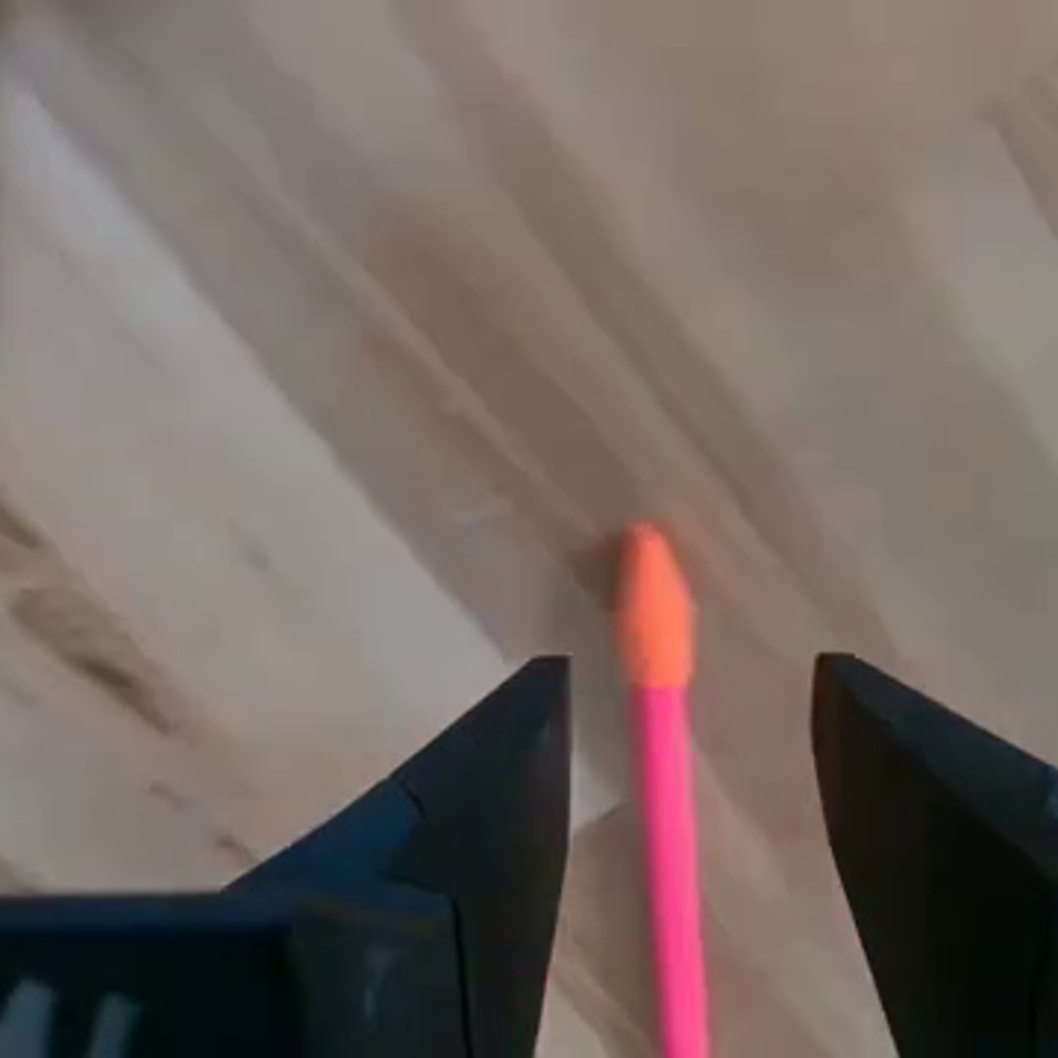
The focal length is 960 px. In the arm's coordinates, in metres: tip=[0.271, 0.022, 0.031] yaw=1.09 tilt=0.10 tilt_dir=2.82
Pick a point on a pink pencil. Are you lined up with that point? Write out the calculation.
Pink pencil: at (659, 606)
Where the gripper would land: (690, 586)
Error right in the picture ≈ -0.004 m
Error up in the picture ≈ -0.002 m
Picture right, in the arm's axes = (cos(yaw), sin(yaw)) = (cos(1.09), sin(1.09)) = (0.462, 0.887)
Picture up, in the arm's axes = (-sin(yaw), cos(yaw)) = (-0.887, 0.462)
Move = error right × picture right + error up × picture up = -0.004 × (0.462, 0.887) + (-0.002) × (-0.887, 0.462) = (0.000, -0.004) m
New position = tip + move = (0.271, 0.022) + (0.000, -0.004) = (0.271, 0.018) m
Distance to move = √(0.000² + (-0.004)²) = 0.004 m
Lined up (within 0.02 m)? 0.004 < 0.02, so yes
